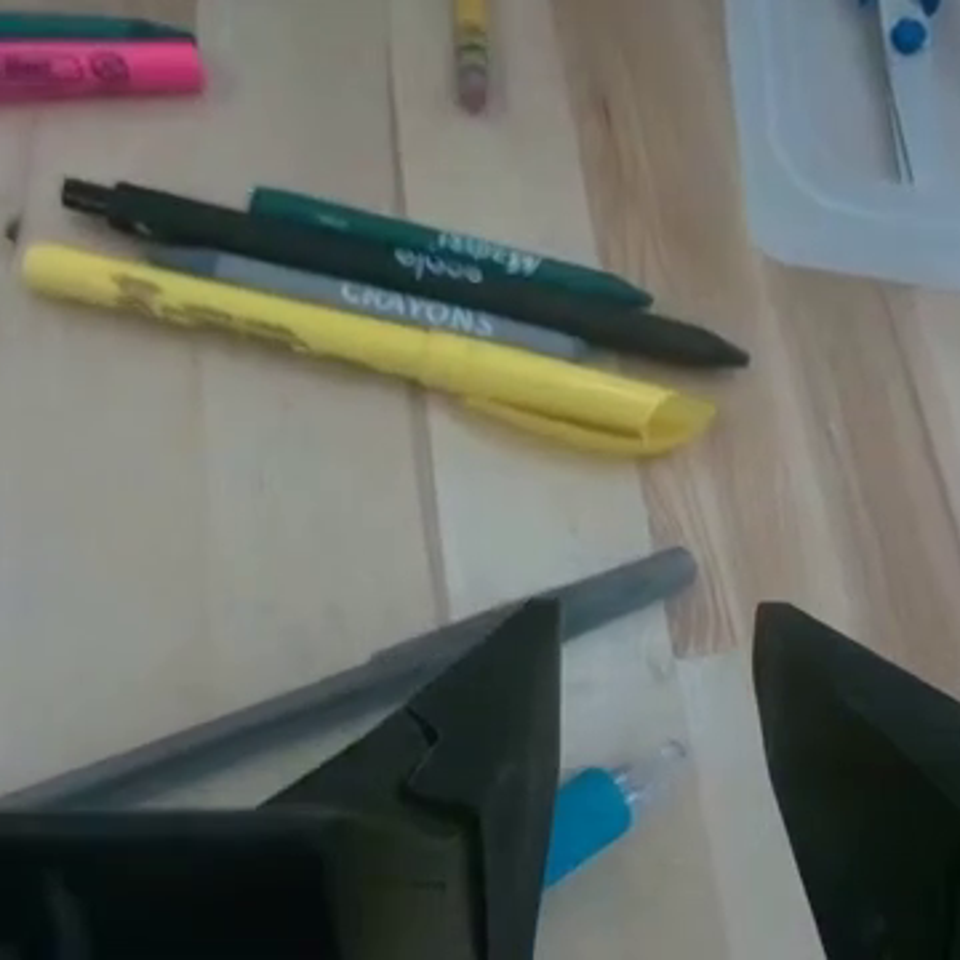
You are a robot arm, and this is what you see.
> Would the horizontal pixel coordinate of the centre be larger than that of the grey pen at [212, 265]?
Yes.
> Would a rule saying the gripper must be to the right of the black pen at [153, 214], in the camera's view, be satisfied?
Yes.
